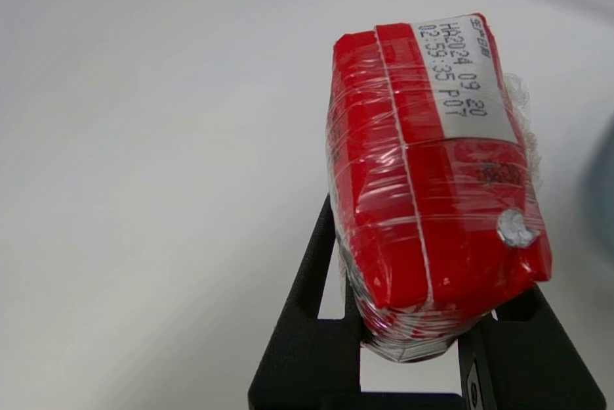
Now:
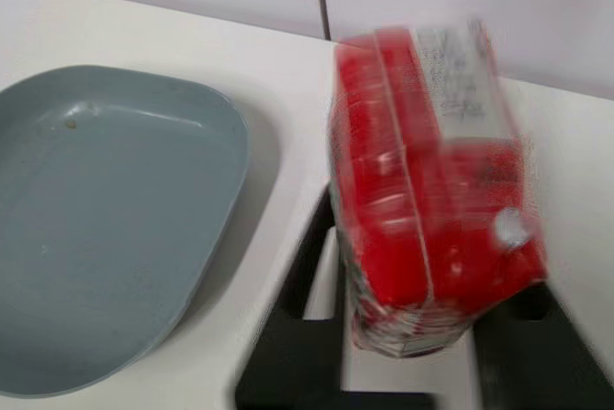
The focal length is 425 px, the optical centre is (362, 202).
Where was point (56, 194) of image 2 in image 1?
[607, 174]
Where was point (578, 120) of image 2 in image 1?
out of view
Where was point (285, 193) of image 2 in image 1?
out of view
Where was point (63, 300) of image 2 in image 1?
out of view
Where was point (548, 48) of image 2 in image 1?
out of view
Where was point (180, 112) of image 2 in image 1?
out of view
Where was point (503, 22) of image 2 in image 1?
out of view
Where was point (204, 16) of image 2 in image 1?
out of view
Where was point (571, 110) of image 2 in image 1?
out of view
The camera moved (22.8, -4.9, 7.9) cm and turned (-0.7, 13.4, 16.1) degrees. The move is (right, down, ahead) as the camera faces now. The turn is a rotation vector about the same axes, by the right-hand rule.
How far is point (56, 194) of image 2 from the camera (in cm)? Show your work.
In image 1: (607, 174)
Lens distortion: small
Corrected for the turn = (607, 174) rotated by (0.7, -13.4, -16.1) degrees = (474, 124)
Parallax in x = 474 - 56 = 418 px
Pixels from centre = 474 - 362 = 112 px
Depth = (focal length × move right - pixels from centre × move ahead) / parallax = (425 × 22.8 - 112 × 7.9) / 418 = (9690 - 884.8) / 418 = 8805.2 / 418 = 21.1 cm
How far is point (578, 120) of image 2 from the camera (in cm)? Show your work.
In image 1: out of view, so can't triangulate
Depth by eye ≈ 23.0 cm
